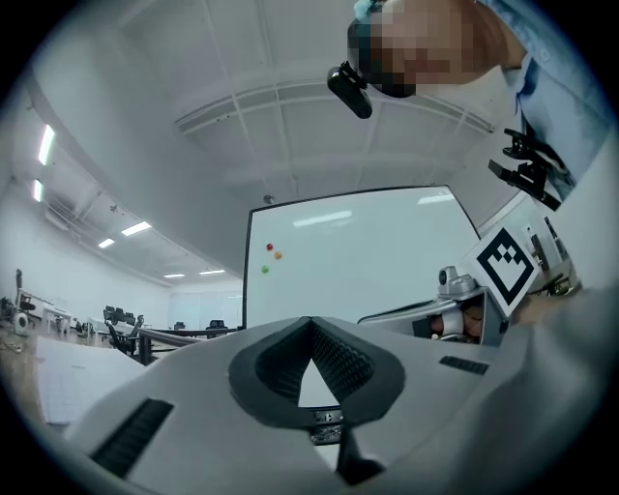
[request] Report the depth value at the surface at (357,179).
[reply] About 9.3 ft from the camera.
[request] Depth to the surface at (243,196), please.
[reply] Its depth is about 9.0 ft.
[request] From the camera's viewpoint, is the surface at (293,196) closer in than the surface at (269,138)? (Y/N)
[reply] N
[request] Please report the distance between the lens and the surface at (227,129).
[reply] Depth: 5.2 ft.
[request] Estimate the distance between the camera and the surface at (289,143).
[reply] It's 6.7 ft away.
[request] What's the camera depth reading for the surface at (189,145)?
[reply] Roughly 4.9 ft.
